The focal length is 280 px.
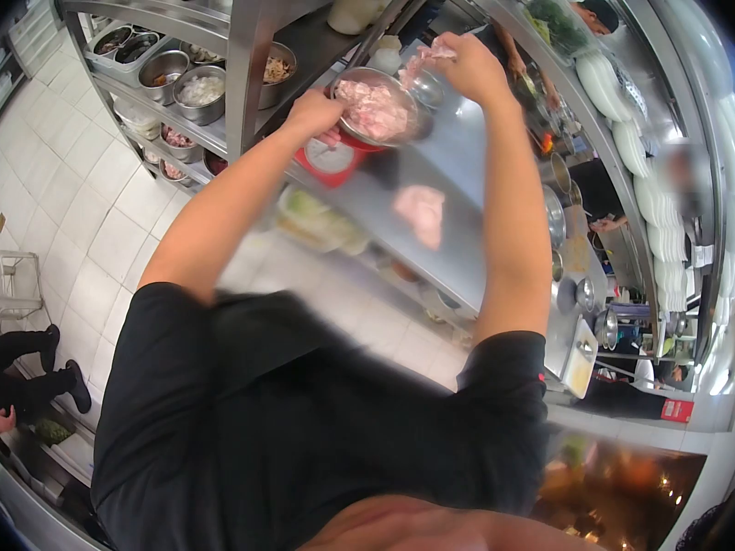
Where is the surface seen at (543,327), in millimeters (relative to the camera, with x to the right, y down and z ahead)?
(207, 61, 282)

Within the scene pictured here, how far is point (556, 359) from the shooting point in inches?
40.12

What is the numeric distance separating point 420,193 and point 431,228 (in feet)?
0.294

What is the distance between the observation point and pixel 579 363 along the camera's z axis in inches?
42.94

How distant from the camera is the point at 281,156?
0.988 feet

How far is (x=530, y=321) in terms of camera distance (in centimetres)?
27.8

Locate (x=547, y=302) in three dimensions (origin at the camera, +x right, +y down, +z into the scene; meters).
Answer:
(0.216, 0.032, 0.287)

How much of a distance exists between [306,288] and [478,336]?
118.1cm

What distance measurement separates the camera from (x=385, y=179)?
2.072 ft

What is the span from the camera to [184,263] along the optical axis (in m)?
0.215

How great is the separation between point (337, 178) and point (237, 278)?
1.013 meters

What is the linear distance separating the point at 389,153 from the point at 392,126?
17.9cm

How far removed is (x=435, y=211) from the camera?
27.02 inches

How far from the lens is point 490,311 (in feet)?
0.979

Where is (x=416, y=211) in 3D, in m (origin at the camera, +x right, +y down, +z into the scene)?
(0.117, -0.153, 0.659)

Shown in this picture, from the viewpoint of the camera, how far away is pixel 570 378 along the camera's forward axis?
40.97 inches
